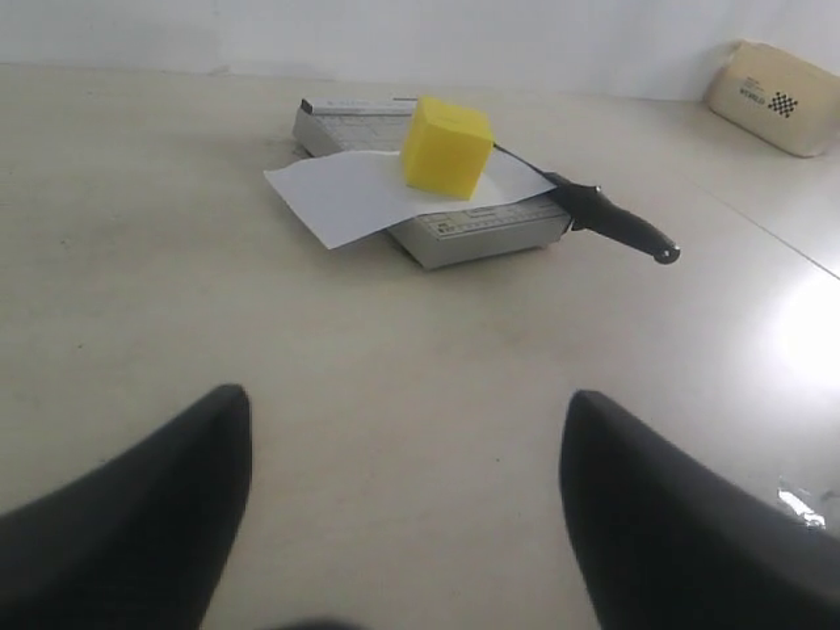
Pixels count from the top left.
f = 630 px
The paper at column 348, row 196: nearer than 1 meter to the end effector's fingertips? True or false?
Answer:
true
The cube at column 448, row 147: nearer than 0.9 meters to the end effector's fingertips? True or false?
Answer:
true
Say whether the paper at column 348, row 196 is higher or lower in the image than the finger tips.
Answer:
higher
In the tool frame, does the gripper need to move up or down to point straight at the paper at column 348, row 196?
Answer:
down
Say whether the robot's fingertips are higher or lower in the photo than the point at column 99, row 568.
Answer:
higher
